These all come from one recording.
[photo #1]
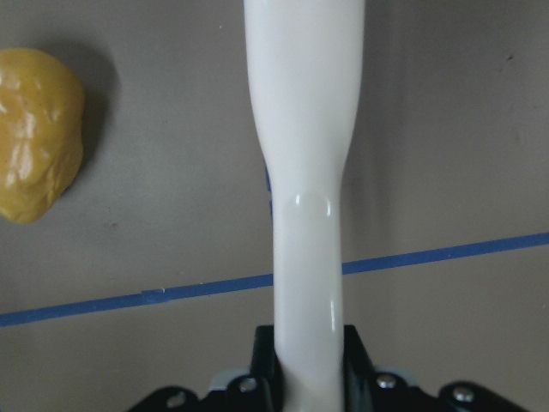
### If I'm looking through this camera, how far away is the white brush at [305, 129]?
~0.135 meters

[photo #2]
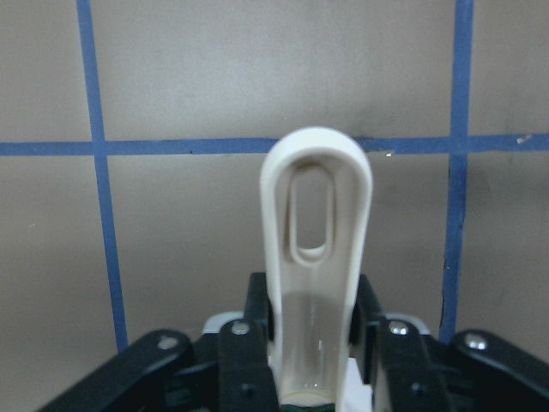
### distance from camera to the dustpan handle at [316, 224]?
~0.258 meters

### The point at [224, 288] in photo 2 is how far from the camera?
~0.278 meters

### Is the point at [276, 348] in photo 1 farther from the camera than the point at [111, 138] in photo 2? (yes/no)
no

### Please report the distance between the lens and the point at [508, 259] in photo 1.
~0.297 meters

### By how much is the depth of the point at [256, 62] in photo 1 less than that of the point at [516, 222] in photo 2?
0.095 meters

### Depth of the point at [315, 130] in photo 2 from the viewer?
~0.120 meters

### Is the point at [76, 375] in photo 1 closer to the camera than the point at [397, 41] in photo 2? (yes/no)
no

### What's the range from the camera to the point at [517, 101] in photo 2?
~0.224 meters

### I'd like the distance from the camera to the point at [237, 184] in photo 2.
~0.264 meters

